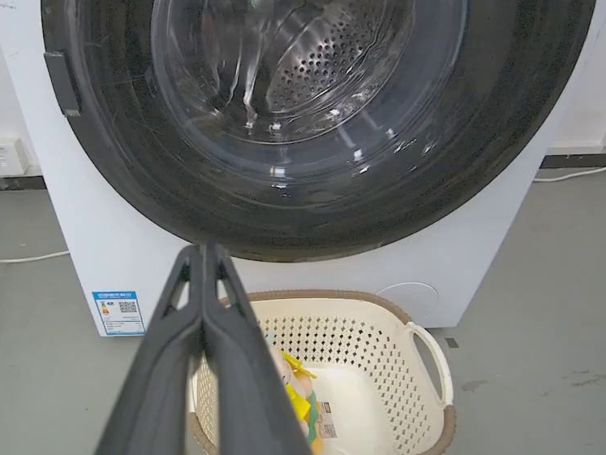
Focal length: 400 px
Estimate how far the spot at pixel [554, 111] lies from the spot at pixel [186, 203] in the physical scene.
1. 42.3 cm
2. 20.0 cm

1.

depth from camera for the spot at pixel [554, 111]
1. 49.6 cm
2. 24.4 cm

1.

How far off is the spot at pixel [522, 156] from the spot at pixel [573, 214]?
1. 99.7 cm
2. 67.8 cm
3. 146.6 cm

2.

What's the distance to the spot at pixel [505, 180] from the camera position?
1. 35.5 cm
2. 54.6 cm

2.

